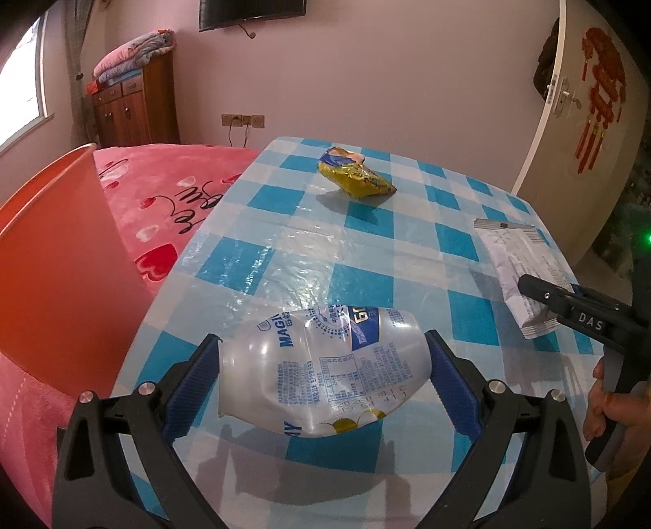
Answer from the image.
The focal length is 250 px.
Q: Which one is closer to the lens, the surface at column 527, row 221 or the surface at column 433, row 438, in this image?
A: The surface at column 433, row 438
Q: How far away does the surface at column 418, row 294 sit from the point where this was shot? (in metres)
A: 0.216 m
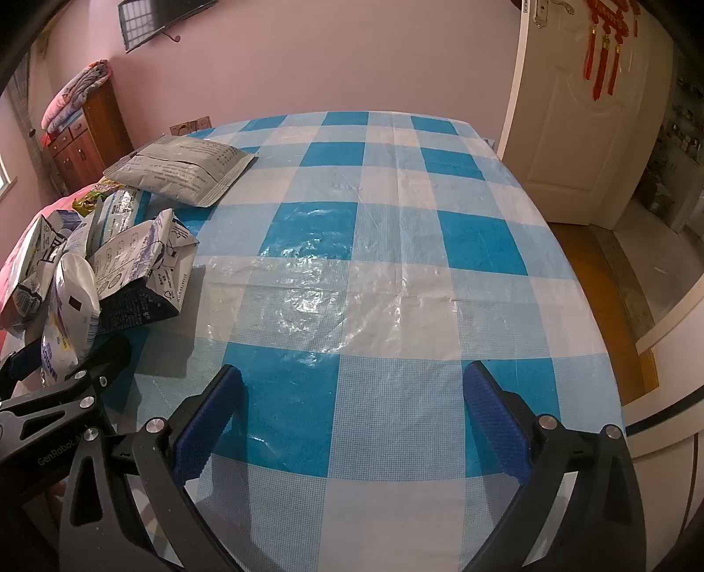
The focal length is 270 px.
Q: Which one is closer to the lens, the surface at column 336, row 385 or the surface at column 525, row 422, in this image?
A: The surface at column 525, row 422
Q: How far away does the surface at column 481, row 495 sit from the point where this was shot? (in metres)
A: 0.081 m
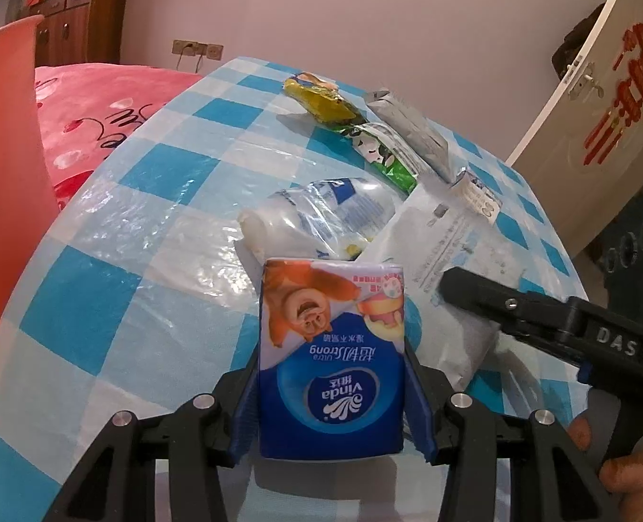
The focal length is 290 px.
Q: Which one is closer to the lens, the surface at column 551, row 174 or the surface at column 454, row 439, in this image?
A: The surface at column 454, row 439
Q: How far away does the surface at column 444, row 72 sit from the point where this was shot? (in metres)
A: 1.097 m
